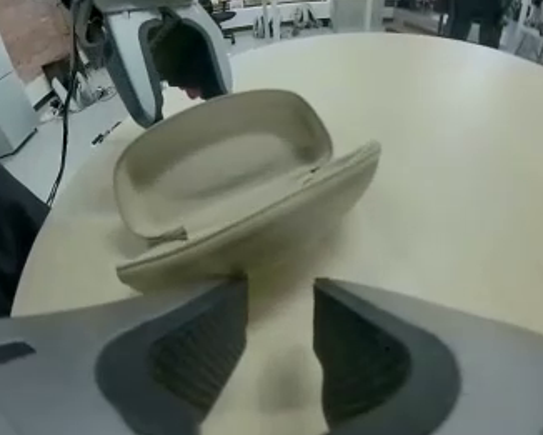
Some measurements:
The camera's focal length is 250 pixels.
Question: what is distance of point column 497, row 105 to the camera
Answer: It's about 26.4 cm away.

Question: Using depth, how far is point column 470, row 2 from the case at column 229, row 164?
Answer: That's roughly 230.2 cm.

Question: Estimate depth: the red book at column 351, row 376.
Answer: I don't see any red book in this image.

